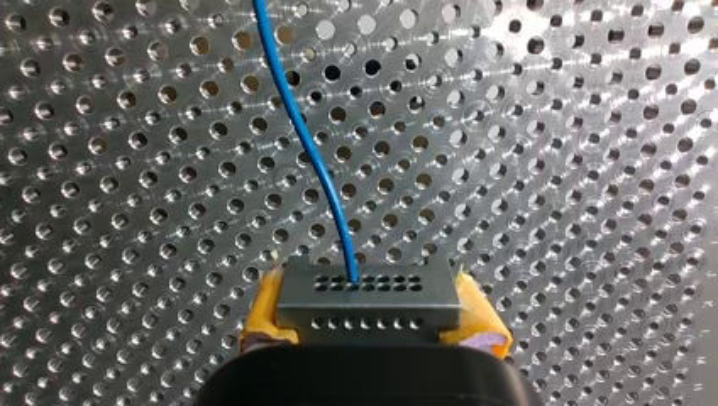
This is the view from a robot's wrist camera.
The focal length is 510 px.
<question>Which of the spot at x=525, y=369 and the spot at x=100, y=252 is at the greater distance from the camera?</question>
<answer>the spot at x=525, y=369</answer>
<question>What is the distance between the camera and the connector at x=368, y=303? (in inches)</question>
<answer>4.4in</answer>
<question>Quick one: the spot at x=573, y=102 or the spot at x=588, y=323, which is farther out from the camera?</question>
<answer>the spot at x=588, y=323</answer>
<question>What depth would a depth sensor at the camera report for the spot at x=161, y=144? (in inches)</question>
<answer>10.1in</answer>
<question>Using depth, how far is the connector at x=368, y=303 from the perforated table at x=549, y=170? (in inches)</question>
<answer>7.6in</answer>
<question>Estimate the distance between the camera and the perforated table at x=549, y=170. (in inches)</question>
<answer>10.7in</answer>
<question>Could you estimate how far the spot at x=344, y=168 is from the camera? (in inches)</question>
<answer>10.4in</answer>
<question>Please tell me the depth of the spot at x=27, y=269 as seen from the camera. (in inches)</question>
<answer>10.8in</answer>
